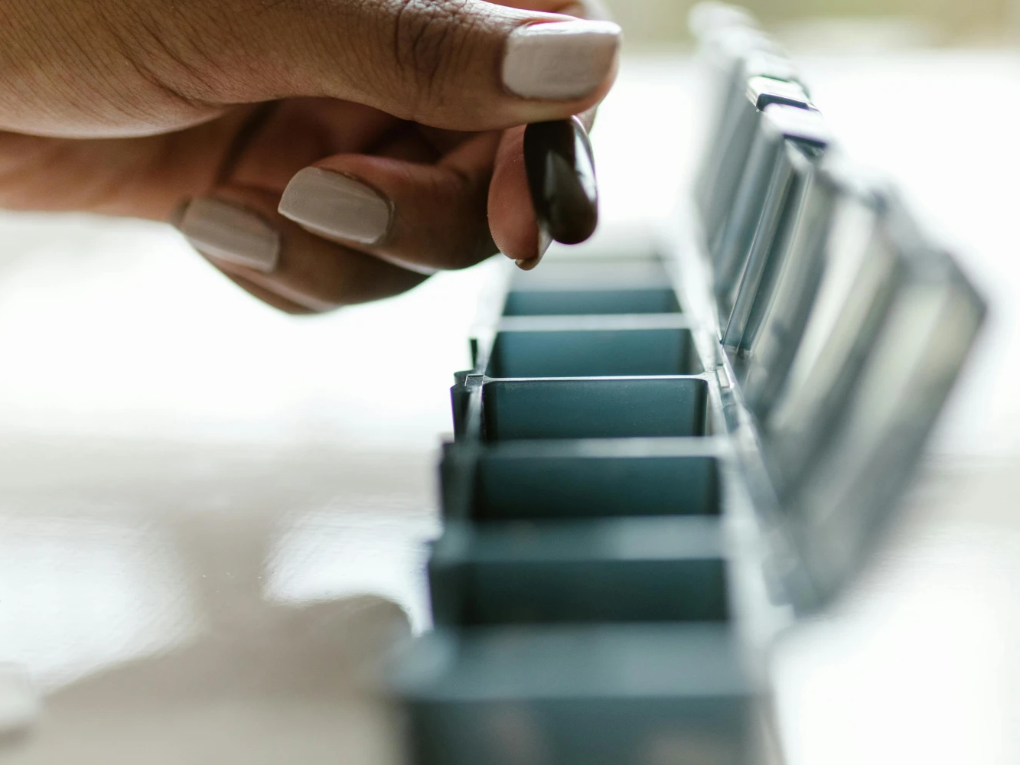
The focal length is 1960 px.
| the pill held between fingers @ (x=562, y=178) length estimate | 1.7 cm |
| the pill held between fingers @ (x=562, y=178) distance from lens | 26.2 cm |
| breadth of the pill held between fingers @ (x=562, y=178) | 0.9 cm |
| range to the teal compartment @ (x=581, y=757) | 19.5 cm |
